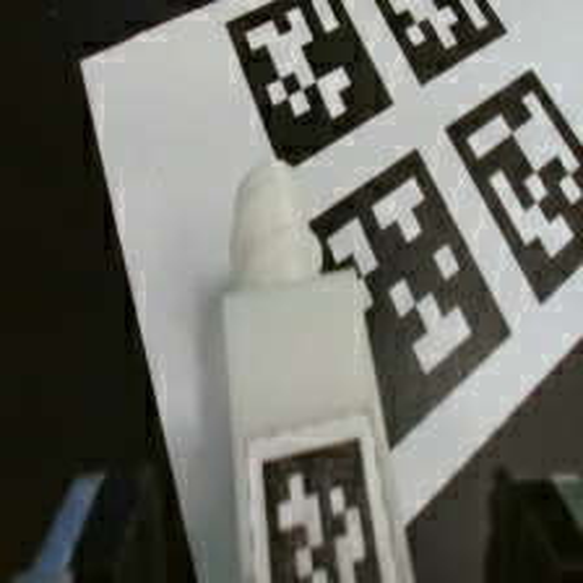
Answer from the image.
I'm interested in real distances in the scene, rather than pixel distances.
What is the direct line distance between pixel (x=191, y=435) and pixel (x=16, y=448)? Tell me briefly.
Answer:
The distance separating pixel (x=191, y=435) and pixel (x=16, y=448) is roughly 44 millimetres.
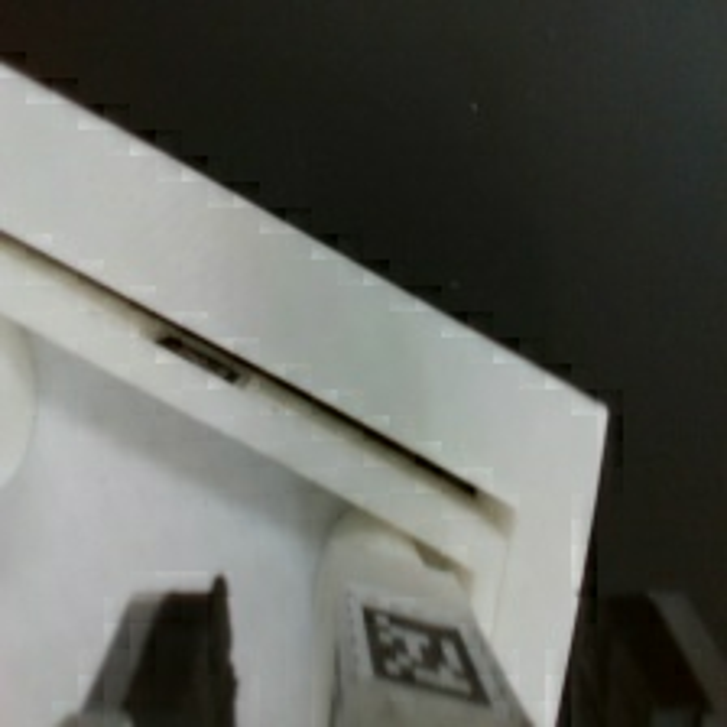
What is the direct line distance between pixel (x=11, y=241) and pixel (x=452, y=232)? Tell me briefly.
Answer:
The distance separating pixel (x=11, y=241) and pixel (x=452, y=232) is roughly 116 millimetres.
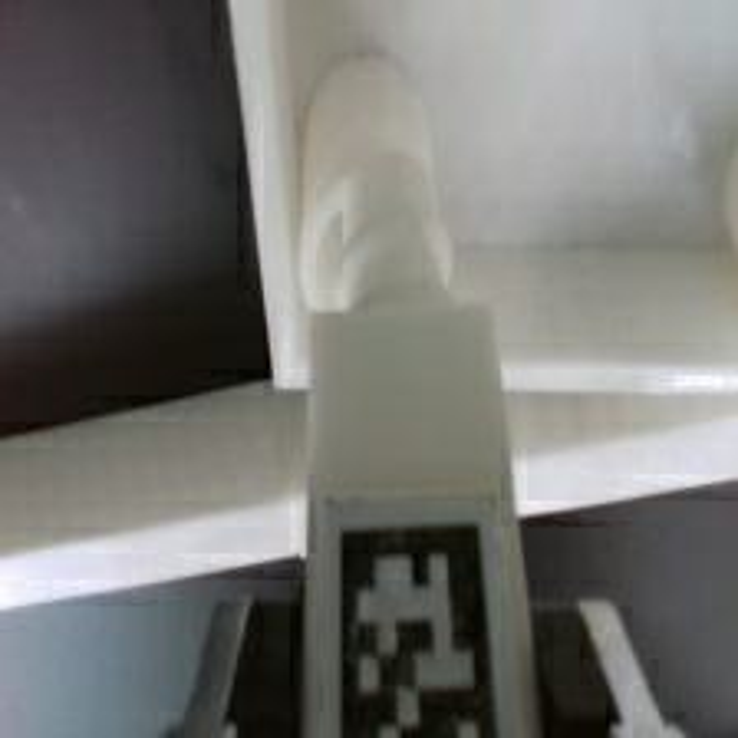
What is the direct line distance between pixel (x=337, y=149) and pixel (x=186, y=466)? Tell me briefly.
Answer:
The distance separating pixel (x=337, y=149) and pixel (x=186, y=466) is roughly 92 millimetres.
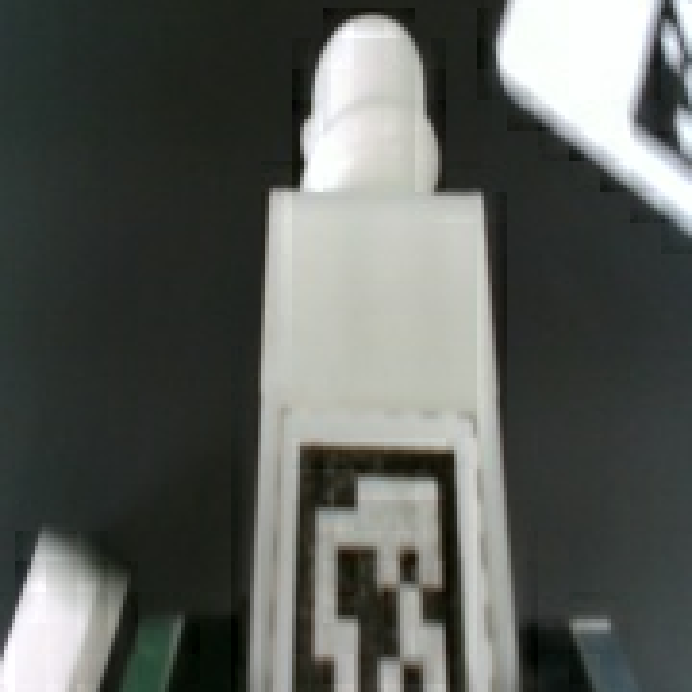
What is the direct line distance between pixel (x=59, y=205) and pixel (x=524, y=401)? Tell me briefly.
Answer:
The distance separating pixel (x=59, y=205) and pixel (x=524, y=401) is roughly 178 millimetres.
